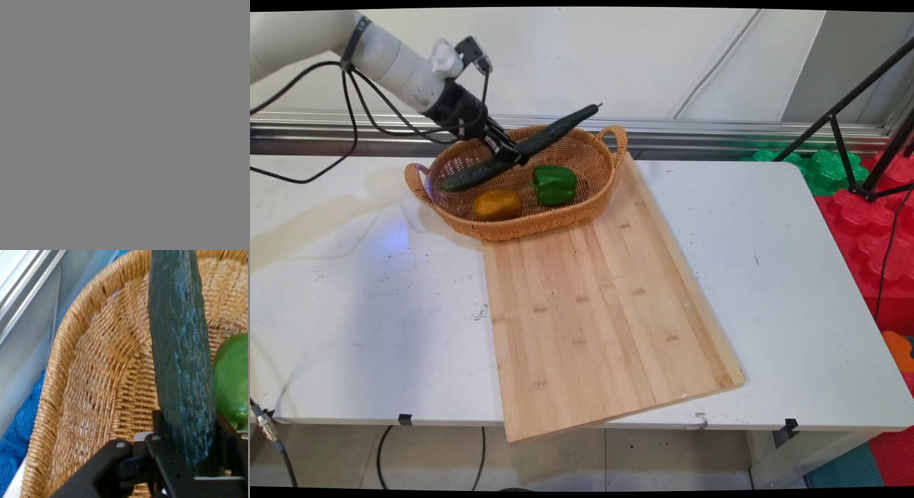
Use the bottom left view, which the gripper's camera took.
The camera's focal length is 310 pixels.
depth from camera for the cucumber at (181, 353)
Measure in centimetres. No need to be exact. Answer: Depth: 14 cm.
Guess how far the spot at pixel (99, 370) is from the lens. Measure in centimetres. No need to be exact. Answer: The spot at pixel (99, 370) sits about 28 cm away.
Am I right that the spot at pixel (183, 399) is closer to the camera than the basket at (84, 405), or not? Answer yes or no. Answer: yes
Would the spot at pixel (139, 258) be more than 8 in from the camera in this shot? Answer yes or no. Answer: yes
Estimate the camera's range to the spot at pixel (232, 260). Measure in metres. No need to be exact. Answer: About 0.28 m.
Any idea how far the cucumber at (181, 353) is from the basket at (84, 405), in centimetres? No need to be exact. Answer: About 14 cm, straight-line.
